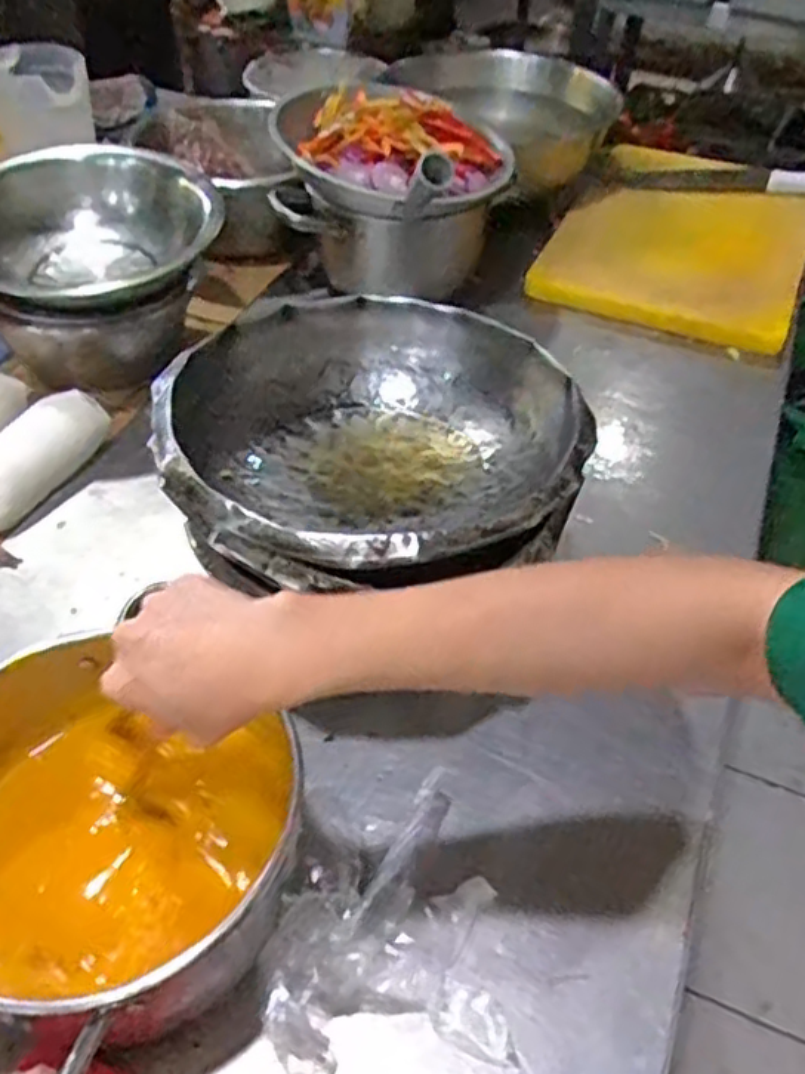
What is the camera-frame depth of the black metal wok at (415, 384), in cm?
59.1
